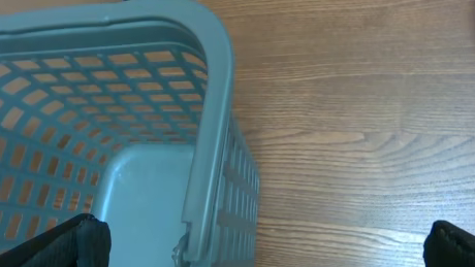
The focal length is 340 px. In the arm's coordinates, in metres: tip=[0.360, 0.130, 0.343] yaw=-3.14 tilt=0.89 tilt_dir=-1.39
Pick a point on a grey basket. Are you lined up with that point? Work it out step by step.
Grey basket: pixel (74, 93)
Spot straight below the gripper: (323, 258)
Offset right in the picture ≈ -0.244 m
Offset up in the picture ≈ 0.158 m
Picture right, in the arm's axes = (cos(yaw), sin(yaw)) = (cos(-3.14), sin(-3.14)) = (-1.000, -0.002)
Picture up, in the arm's axes = (-sin(yaw), cos(yaw)) = (0.002, -1.000)
Move = offset right * picture right + offset up * picture up = -0.244 * (-1.000, -0.002) + 0.158 * (0.002, -1.000) = (0.244, -0.158) m
Goal = tip + move = (0.360, 0.130) + (0.244, -0.158) = (0.604, -0.028) m
Length of the move = sqrt(0.244^2 + (-0.158)^2) = 0.291 m
Lined up (within 0.02 m)? 0.291 >= 0.02, so no
